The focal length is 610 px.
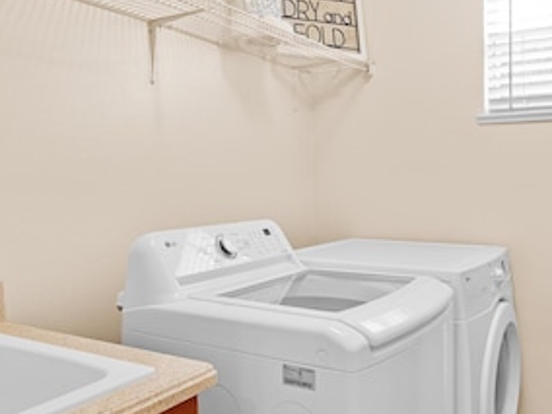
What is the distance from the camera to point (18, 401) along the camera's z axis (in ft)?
3.85

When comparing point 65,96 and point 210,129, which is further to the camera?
point 210,129

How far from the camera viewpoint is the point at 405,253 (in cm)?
219

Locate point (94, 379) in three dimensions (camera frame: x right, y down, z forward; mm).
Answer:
(-318, 300, 1081)

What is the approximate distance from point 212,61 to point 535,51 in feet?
4.06

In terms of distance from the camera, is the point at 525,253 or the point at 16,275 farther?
the point at 525,253

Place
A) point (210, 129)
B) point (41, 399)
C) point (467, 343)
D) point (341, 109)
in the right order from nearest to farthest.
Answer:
1. point (41, 399)
2. point (467, 343)
3. point (210, 129)
4. point (341, 109)

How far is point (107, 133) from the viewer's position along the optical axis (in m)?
1.74

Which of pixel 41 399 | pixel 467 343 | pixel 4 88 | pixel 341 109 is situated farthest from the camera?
pixel 341 109

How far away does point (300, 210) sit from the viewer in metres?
2.71

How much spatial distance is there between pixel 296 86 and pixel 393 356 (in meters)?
1.60

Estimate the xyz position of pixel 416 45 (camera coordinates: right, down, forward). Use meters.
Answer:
(0.59, -0.68, 2.51)

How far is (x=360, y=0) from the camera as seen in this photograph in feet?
8.55

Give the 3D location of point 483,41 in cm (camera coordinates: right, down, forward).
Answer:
(81, -65, 237)

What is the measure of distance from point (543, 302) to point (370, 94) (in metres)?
1.08

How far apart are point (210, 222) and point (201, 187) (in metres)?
0.13

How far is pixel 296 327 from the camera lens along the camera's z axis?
1269mm

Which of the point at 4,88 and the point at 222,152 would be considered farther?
the point at 222,152

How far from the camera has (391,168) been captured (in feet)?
8.52

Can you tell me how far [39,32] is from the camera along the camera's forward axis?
5.03 ft

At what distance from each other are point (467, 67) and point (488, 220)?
61 cm

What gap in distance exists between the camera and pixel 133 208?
5.99 ft

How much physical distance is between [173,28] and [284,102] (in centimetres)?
74
